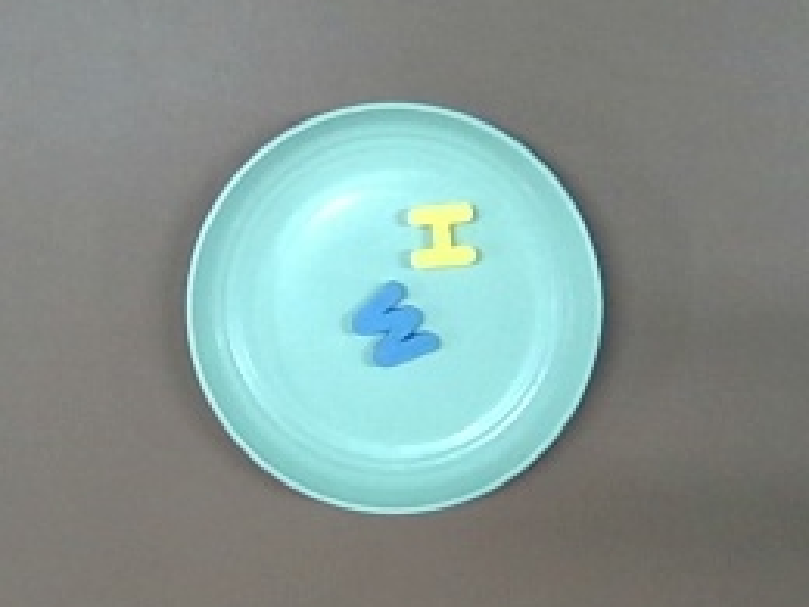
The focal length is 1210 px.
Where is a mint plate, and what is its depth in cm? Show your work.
Location: (253, 381)
Opposite edges: (185, 309), (605, 309)
Span in the image = 605 − 185 = 420 px
Actual span ≈ 20.2 cm
Depth = focal length × actual span ÷ span in the image = 1210 × 20.2 ÷ 420 = 58.2 cm
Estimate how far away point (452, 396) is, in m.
0.60
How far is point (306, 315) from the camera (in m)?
0.60
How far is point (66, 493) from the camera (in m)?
0.64
